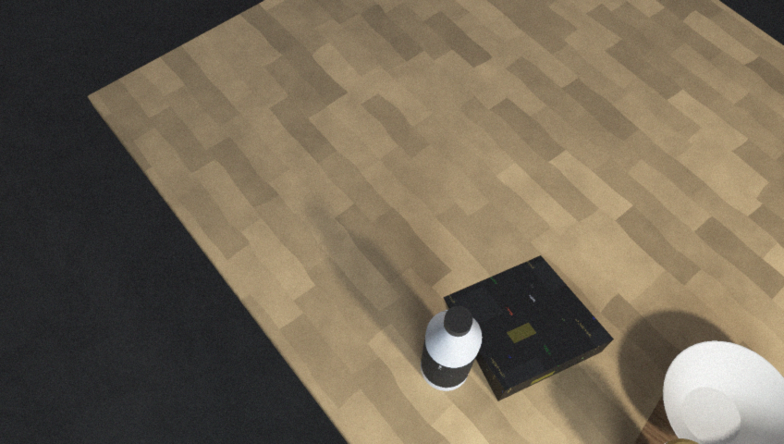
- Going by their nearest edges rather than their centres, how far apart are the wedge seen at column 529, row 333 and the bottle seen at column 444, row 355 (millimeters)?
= 9
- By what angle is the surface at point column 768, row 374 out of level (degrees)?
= 55
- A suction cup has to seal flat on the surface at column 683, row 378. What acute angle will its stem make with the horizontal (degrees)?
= 39
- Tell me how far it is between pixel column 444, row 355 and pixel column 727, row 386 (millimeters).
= 384
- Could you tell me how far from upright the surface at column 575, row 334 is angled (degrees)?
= 70
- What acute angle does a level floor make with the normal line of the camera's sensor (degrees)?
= 62
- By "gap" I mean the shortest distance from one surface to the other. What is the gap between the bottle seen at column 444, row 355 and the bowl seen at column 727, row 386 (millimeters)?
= 224
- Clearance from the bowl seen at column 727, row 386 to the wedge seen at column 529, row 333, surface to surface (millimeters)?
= 70
